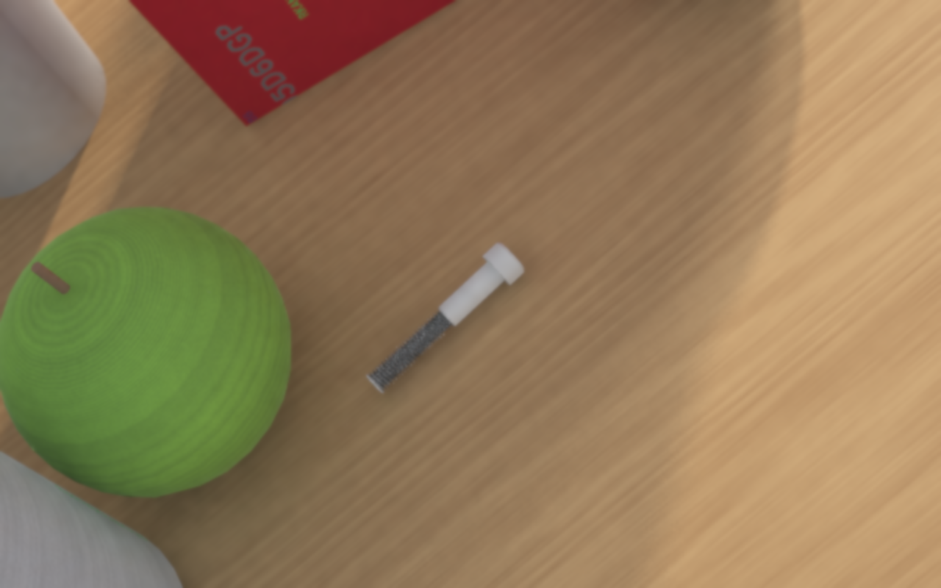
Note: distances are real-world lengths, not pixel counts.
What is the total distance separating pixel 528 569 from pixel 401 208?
10.5cm

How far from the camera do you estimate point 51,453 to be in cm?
33.4

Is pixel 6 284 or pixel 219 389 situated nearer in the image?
pixel 219 389

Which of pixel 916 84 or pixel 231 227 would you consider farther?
pixel 231 227

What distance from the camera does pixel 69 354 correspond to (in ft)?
1.06

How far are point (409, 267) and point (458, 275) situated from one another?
1.4 centimetres

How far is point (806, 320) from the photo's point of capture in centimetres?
32.4

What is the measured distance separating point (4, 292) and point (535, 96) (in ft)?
0.53

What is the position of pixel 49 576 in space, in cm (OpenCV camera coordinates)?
(-8.2, 5.5, 29.9)

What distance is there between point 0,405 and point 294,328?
89mm

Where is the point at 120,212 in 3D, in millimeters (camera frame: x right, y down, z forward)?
(-79, -18, 346)

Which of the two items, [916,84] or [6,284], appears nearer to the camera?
[916,84]

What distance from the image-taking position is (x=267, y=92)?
0.41 m

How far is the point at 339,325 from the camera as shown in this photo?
1.229ft

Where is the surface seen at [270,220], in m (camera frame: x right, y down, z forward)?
(-0.052, -0.019, 0.400)

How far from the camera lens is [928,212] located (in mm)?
324

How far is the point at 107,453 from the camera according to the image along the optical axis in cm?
32.8

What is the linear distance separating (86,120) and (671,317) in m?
0.20

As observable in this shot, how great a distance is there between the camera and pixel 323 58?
0.41 meters

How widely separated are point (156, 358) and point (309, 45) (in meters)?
0.12

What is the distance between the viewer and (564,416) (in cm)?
33.7
